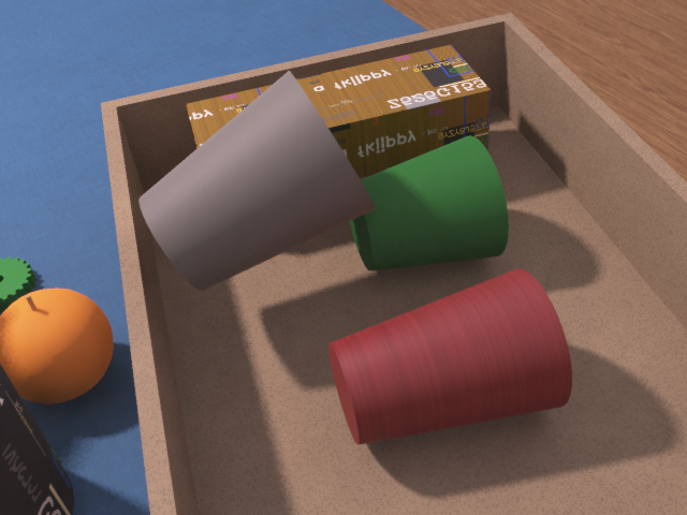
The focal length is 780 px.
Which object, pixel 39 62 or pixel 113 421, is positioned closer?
pixel 113 421

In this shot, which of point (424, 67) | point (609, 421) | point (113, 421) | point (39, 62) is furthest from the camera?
point (39, 62)

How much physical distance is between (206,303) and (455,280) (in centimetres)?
15.4

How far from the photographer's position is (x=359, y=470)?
389 mm

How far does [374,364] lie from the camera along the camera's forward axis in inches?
14.13

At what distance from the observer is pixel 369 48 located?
0.550 m

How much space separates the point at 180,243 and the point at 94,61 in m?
0.409

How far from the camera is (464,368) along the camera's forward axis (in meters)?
0.357

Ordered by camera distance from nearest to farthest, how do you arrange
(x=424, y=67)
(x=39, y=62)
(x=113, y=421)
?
1. (x=113, y=421)
2. (x=424, y=67)
3. (x=39, y=62)

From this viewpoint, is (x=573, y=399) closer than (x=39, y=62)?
Yes

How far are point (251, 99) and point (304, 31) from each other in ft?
0.816

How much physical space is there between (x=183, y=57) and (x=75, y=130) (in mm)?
131

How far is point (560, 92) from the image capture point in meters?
0.509

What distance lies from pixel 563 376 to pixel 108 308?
281 millimetres

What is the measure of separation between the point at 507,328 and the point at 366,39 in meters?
0.428

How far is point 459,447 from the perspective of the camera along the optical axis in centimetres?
39.4

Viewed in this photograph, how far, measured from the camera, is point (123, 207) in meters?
0.442

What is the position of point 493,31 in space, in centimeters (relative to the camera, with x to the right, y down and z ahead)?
(10.9, -16.4, 56.7)

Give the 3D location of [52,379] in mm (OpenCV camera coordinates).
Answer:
(-151, 63, 405)

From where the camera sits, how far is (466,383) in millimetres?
358

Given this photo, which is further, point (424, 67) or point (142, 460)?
point (424, 67)

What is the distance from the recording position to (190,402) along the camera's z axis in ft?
1.404

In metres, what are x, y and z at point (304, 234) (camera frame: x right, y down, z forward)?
(-0.020, -0.012, 0.401)
